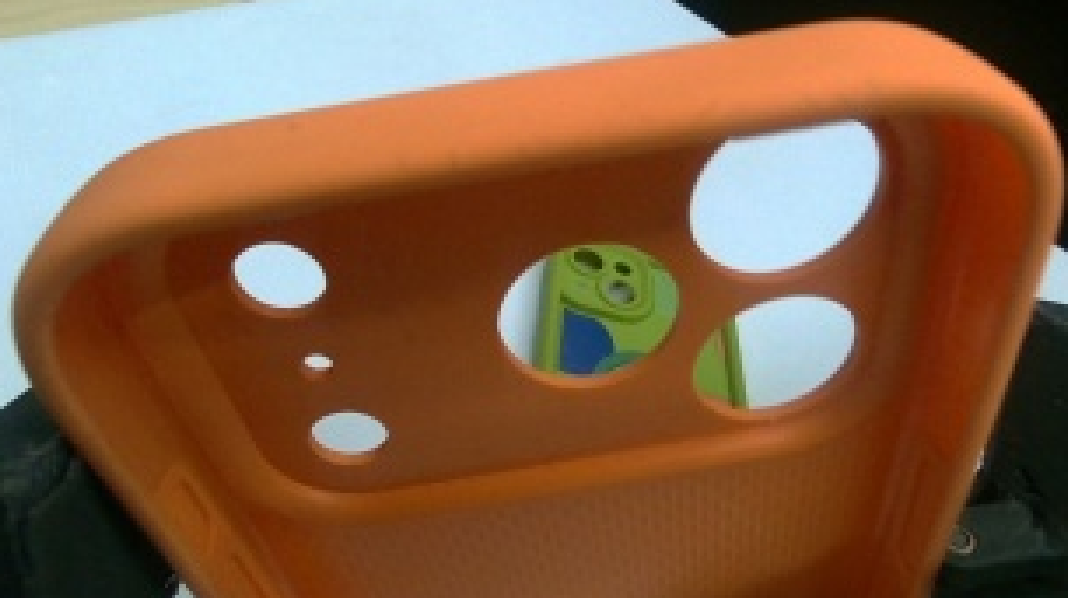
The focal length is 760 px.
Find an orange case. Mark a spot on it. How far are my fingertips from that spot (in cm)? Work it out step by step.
Where the fingertips would meet: pixel (614, 323), depth ≈ 11.4 cm
Orange case: pixel (604, 536), depth ≈ 9.5 cm
Forward = object depth - fingertip depth = 9.5 - 11.4 = -1.9 cm
Right of the fingertips ≈ -0.3 cm
Down from the fingertips ≈ 2.6 cm
Straight-line distance = √(forward² + right² + down²) = √((-1.9)² + (-0.3)² + 2.6²) = 3.2 cm
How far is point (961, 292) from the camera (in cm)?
6.5
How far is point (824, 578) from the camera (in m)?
0.103
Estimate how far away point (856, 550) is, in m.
0.100
